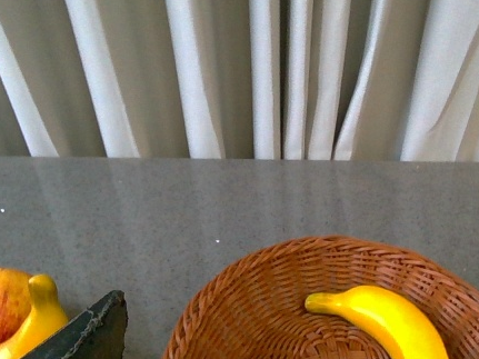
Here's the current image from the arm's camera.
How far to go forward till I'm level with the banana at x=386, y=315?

17.5 cm.

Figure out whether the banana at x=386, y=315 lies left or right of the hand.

Right.

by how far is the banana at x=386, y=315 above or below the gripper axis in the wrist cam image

17.1 cm down.

